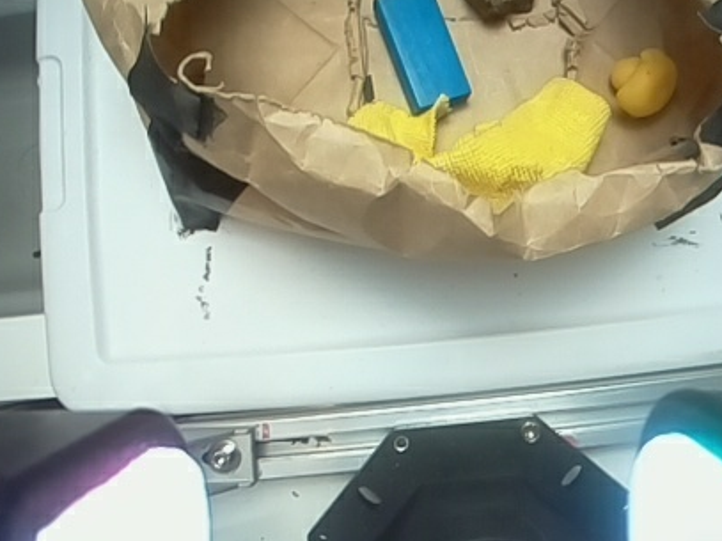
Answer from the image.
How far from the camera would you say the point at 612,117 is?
11.2 inches

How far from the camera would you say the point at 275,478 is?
11.5 inches

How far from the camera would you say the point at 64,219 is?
11.9 inches

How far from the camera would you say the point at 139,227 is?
11.8 inches

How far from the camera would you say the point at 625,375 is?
11.3 inches

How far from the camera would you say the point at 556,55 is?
11.5 inches

